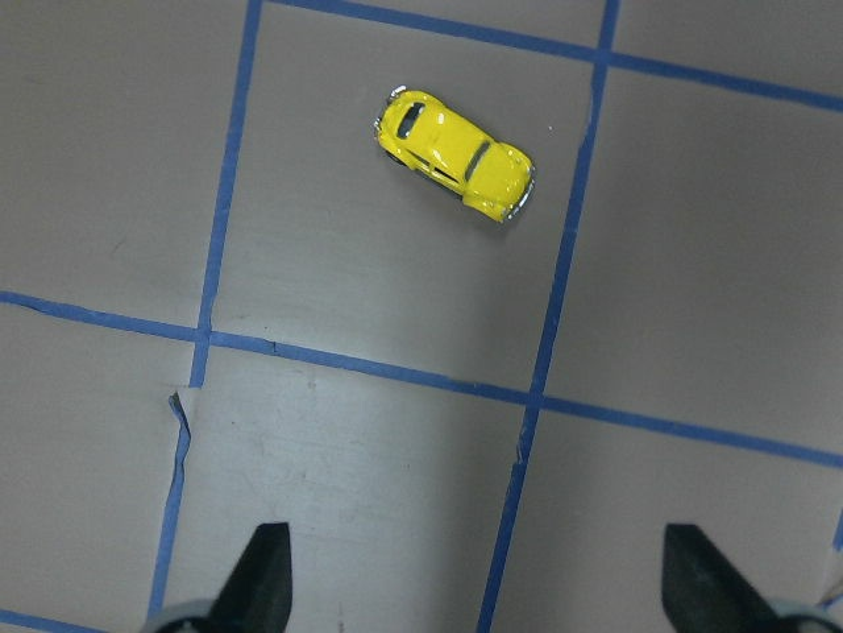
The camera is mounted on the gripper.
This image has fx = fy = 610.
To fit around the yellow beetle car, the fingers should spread 44 mm.
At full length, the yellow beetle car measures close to 113 mm.
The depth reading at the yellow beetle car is 398 mm.
